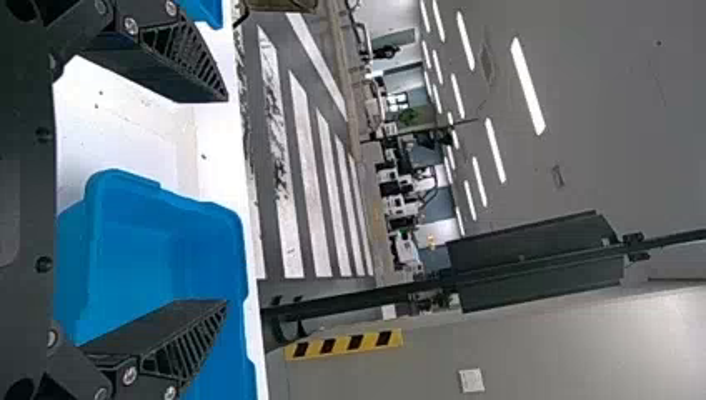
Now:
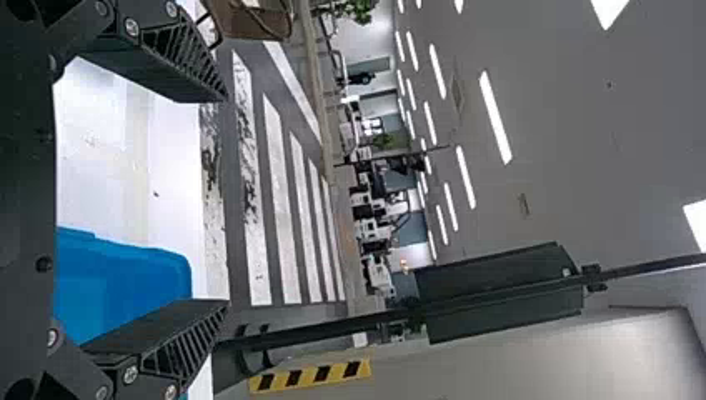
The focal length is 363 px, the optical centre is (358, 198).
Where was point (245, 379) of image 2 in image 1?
[281, 347]
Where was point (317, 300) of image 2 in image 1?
[346, 274]
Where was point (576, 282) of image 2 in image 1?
[617, 251]
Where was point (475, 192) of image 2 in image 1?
[505, 165]
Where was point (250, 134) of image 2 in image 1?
[278, 110]
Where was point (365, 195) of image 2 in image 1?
[392, 172]
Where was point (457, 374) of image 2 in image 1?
[489, 344]
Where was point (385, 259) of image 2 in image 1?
[412, 235]
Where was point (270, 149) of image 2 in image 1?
[298, 126]
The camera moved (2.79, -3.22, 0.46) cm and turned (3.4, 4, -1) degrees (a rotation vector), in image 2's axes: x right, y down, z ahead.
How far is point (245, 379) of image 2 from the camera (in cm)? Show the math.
Match in image 1: (281, 347)
Lens distortion: small
Corrected for the turn = (281, 347) rotated by (-3.4, -4, 1) degrees = (249, 374)
Shift in y = 374 − 379 = -5 px, too small to triangulate
Depth ≈ 231.1 cm
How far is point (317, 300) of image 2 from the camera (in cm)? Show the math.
Match in image 1: (346, 274)
Lens distortion: small
Corrected for the turn = (346, 274) rotated by (-3.4, -4, 1) degrees = (319, 297)
Shift in y = 297 − 300 = -3 px, too small to triangulate
Depth ≈ 452.6 cm
